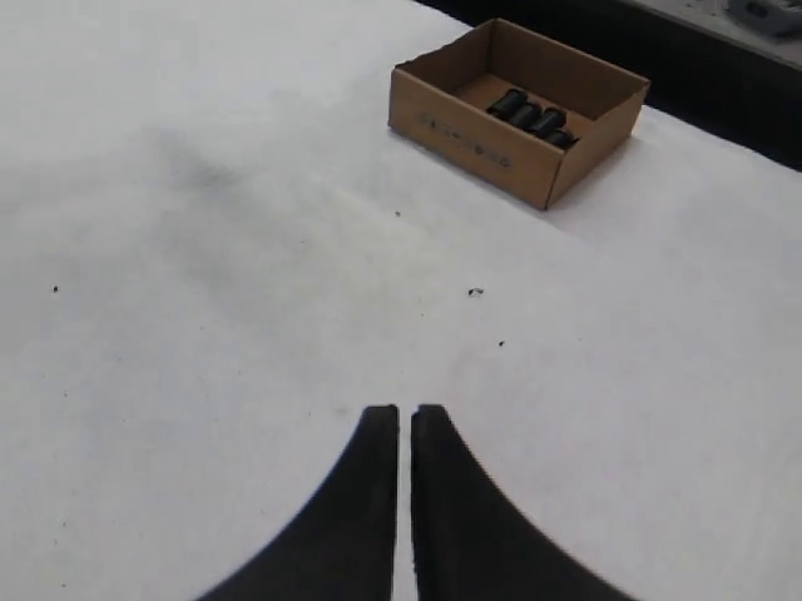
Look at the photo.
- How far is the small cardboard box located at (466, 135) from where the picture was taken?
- roughly 45.8 cm
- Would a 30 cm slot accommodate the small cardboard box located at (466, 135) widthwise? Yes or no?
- yes
